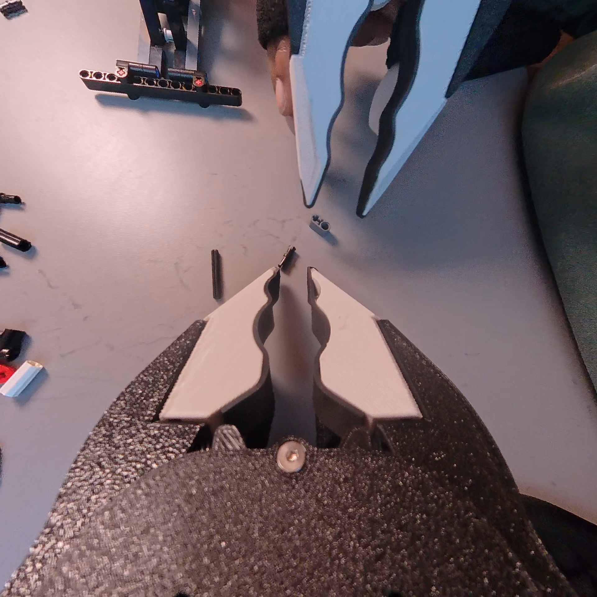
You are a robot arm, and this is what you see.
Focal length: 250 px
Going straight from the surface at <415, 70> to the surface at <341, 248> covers 93mm.
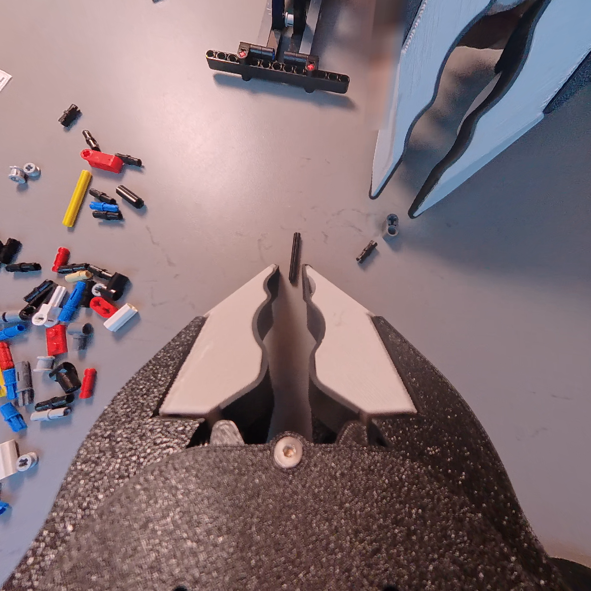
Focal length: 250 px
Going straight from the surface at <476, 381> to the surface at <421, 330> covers 41mm.
